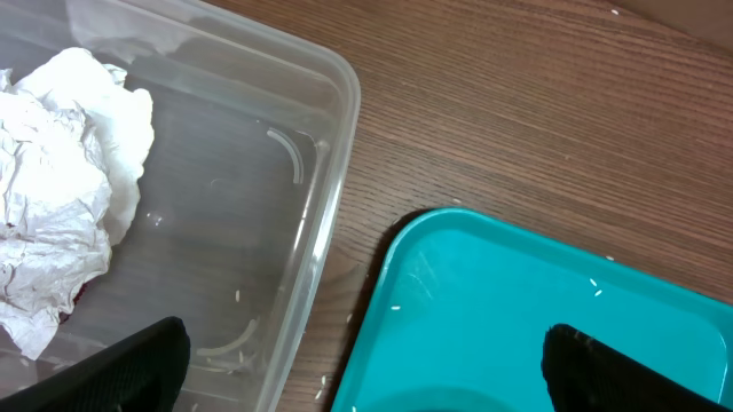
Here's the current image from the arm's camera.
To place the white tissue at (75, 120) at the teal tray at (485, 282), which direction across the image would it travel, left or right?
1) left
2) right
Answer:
2
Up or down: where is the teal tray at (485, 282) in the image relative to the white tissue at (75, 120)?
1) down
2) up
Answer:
1
